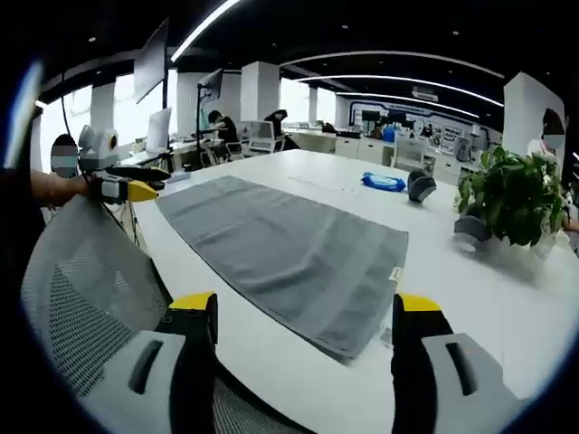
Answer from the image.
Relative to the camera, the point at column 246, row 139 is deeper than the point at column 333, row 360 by 3164 mm.
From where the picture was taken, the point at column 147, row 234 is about 357 mm away.
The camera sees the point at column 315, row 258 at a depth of 331 mm.
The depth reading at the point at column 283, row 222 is 437 mm.
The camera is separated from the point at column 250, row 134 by 3121 mm.
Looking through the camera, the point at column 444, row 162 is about 2034 mm away.
